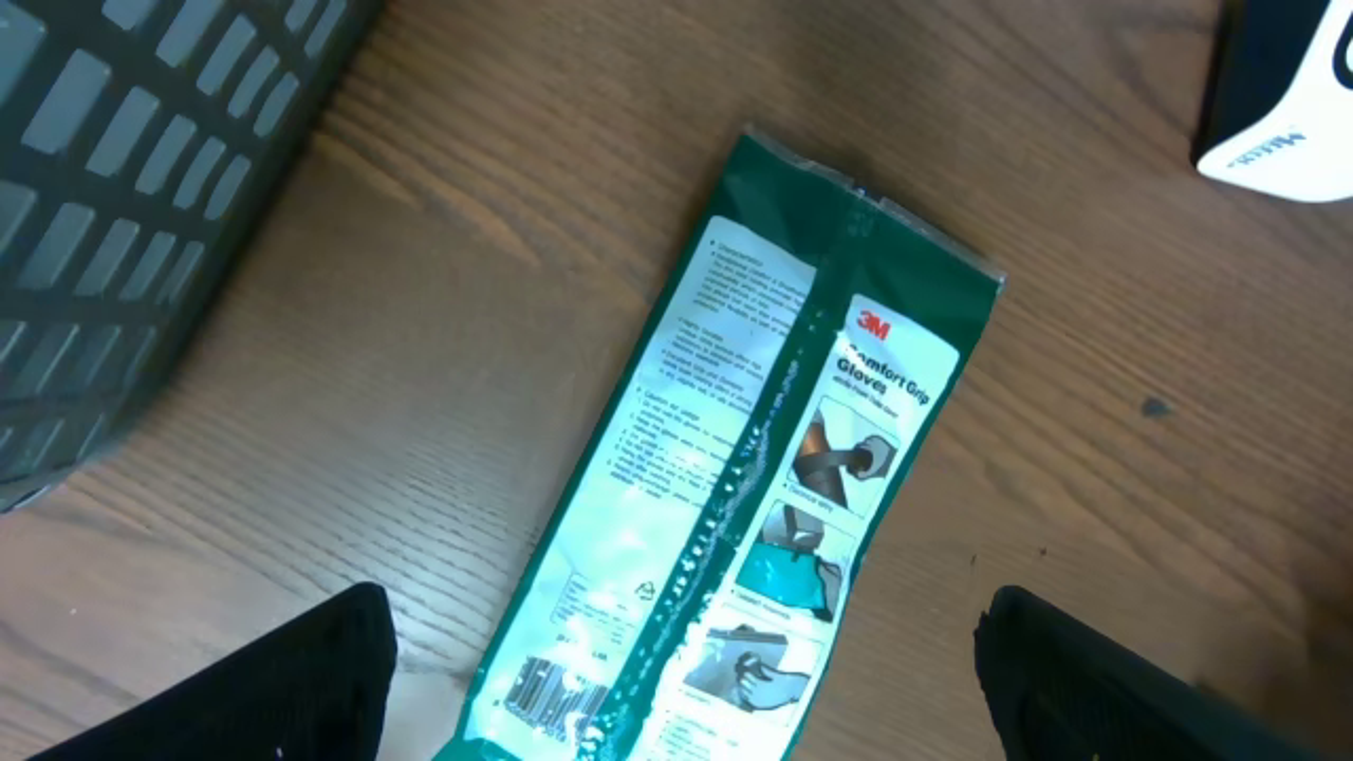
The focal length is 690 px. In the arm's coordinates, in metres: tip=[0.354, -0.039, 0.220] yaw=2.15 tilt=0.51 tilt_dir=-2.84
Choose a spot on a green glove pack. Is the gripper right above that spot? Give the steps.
Green glove pack: at (740, 508)
Spot straight below the gripper: (610, 477)
Gap right in the image ≈ 0.053 m
Gap up in the image ≈ -0.013 m
Image right, in the arm's axes = (cos(yaw), sin(yaw)) = (cos(2.15), sin(2.15)) = (-0.547, 0.837)
Image up, in the arm's axes = (-sin(yaw), cos(yaw)) = (-0.837, -0.547)
Move = gap right * image right + gap up * image up = 0.053 * (-0.547, 0.837) + (-0.013) * (-0.837, -0.547) = (-0.018, 0.051) m
Target = tip + move = (0.354, -0.039) + (-0.018, 0.051) = (0.336, 0.012) m
Length of the move = sqrt((-0.018)^2 + 0.051^2) = 0.054 m
Lined up (within 0.02 m)? 0.054 >= 0.02, so no
